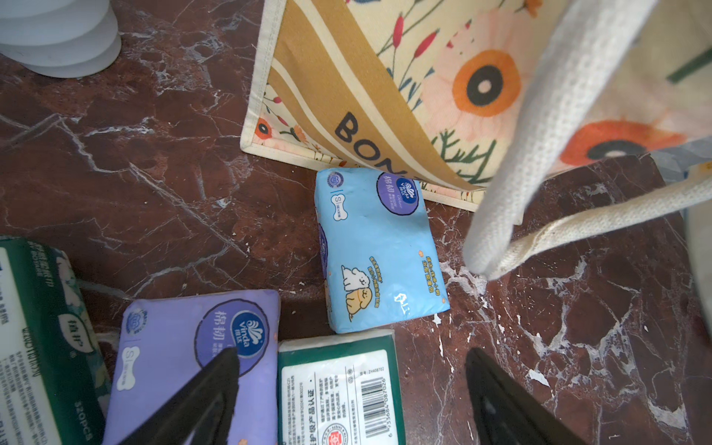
What distance lies between the bright blue pack at pixel (x=384, y=284) and the tips of the gripper? In mm, please. -> roughly 110 millimetres
Distance between end-effector fingertips and the green pack at pixel (x=60, y=362)? In mm, please. -> The fingertips are 193 millimetres from the green pack at pixel (x=60, y=362).
